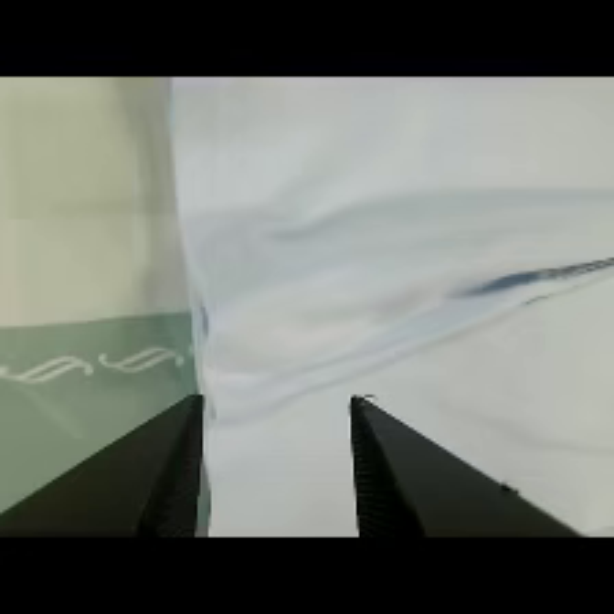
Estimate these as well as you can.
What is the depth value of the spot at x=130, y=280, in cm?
24.3 cm.
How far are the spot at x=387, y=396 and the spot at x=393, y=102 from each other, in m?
0.135 m.
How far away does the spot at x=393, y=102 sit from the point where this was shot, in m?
0.265 m.
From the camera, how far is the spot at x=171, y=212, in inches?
9.5 in.
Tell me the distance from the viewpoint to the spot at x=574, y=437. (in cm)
39.2 cm.
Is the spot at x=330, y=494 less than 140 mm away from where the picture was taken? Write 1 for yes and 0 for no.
0
